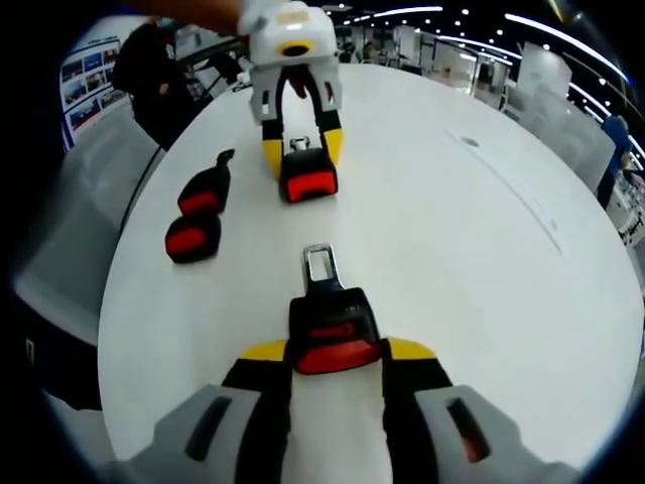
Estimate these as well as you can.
[INFO] camera proximity the surface at 386,132 vs the surface at 331,398: The surface at 331,398.
[INFO] camera proximity the surface at 310,410 vs the surface at 403,328: The surface at 310,410.
[INFO] camera proximity the surface at 392,76 vs the surface at 398,242: The surface at 398,242.
[INFO] the surface at 392,76 to the surface at 386,132 straight line: 84.5 cm.
[INFO] the surface at 251,128 distance to camera: 34.3 cm.
[INFO] distance from the surface at 331,398 to the surface at 398,242: 12.8 cm.
